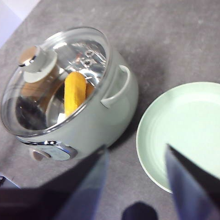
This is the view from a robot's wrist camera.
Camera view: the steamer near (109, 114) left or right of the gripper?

Left.

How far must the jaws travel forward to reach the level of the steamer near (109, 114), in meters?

0.205 m.

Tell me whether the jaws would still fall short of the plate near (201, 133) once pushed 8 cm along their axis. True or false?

True.

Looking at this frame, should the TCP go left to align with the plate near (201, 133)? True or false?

False.

